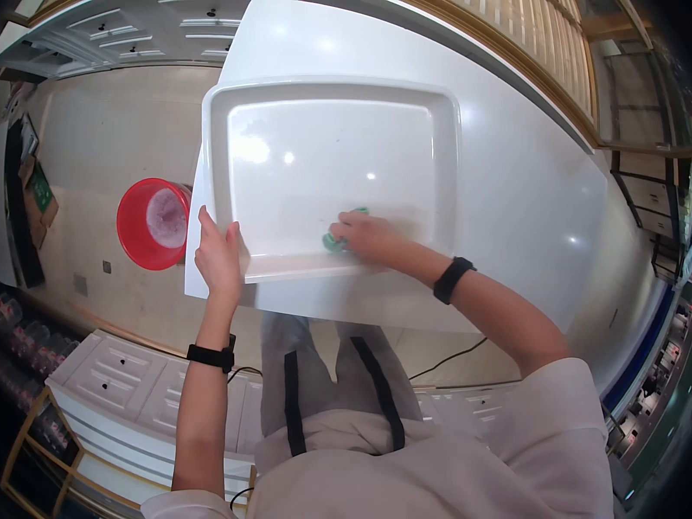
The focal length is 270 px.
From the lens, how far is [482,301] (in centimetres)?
26.4

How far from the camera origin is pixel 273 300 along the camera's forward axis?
0.465 m

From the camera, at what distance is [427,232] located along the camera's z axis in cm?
47.5

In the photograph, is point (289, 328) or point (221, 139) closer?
point (221, 139)

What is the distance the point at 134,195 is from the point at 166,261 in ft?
0.936

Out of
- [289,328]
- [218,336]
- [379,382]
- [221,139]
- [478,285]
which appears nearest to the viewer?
[478,285]

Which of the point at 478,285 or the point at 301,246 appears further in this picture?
the point at 301,246

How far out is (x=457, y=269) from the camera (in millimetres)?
311

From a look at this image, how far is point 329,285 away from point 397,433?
28.9 cm

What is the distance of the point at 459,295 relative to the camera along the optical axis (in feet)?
0.954

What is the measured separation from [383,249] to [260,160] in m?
0.241

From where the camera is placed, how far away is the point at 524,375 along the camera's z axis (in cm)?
20.4

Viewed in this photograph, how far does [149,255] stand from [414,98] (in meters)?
0.978

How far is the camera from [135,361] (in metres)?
0.991

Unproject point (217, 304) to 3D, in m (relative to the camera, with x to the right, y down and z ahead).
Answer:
(-0.175, 0.061, 0.332)

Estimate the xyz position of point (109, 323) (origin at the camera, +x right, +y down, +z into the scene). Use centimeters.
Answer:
(-130.6, 35.7, 100.9)

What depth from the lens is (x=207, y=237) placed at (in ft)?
1.139

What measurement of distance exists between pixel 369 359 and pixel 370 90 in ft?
1.708

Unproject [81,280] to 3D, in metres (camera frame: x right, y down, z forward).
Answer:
(-1.518, 0.120, 0.959)

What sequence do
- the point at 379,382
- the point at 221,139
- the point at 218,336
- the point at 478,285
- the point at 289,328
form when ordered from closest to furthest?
the point at 478,285 → the point at 218,336 → the point at 221,139 → the point at 379,382 → the point at 289,328

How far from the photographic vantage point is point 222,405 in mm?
280

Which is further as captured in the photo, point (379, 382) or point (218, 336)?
point (379, 382)

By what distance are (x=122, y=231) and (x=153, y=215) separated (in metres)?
0.196
